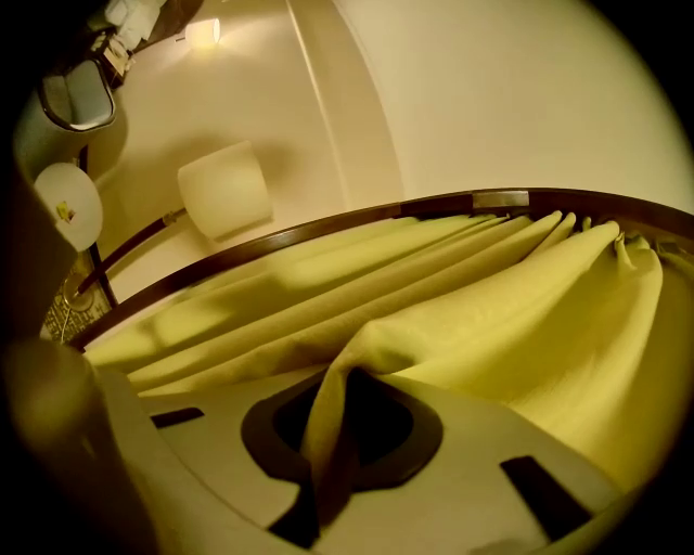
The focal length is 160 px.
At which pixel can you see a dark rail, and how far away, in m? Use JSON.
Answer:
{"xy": [477, 199], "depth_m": 0.421}

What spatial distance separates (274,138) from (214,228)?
0.732m

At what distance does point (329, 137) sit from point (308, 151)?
8.54 inches

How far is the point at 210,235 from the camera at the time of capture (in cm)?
67.6

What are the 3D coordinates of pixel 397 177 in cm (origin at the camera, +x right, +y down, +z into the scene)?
(47.0, -96.5, 136.3)

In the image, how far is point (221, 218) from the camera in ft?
2.075

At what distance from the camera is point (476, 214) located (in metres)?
0.426

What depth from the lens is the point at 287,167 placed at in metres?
0.933

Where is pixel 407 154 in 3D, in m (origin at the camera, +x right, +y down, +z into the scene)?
(0.555, -1.165, 1.257)

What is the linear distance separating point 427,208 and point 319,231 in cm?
44.0

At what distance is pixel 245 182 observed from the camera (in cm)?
60.1

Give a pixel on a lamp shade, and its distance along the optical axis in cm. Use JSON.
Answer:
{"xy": [225, 191], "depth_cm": 57.5}

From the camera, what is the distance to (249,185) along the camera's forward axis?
0.615m

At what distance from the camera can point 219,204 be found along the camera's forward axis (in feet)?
1.935

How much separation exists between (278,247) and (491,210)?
27.79 inches

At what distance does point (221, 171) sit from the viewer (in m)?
0.540
